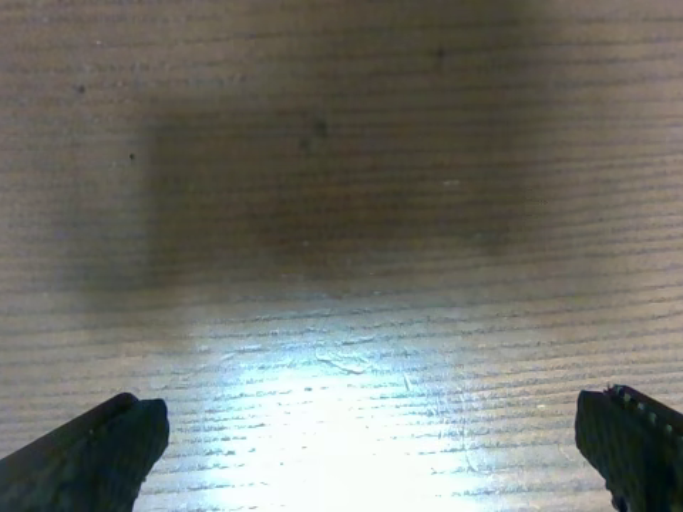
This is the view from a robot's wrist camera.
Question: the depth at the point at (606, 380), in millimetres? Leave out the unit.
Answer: 140

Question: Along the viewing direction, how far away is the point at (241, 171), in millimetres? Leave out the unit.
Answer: 128

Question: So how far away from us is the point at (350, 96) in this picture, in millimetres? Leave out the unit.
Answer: 126

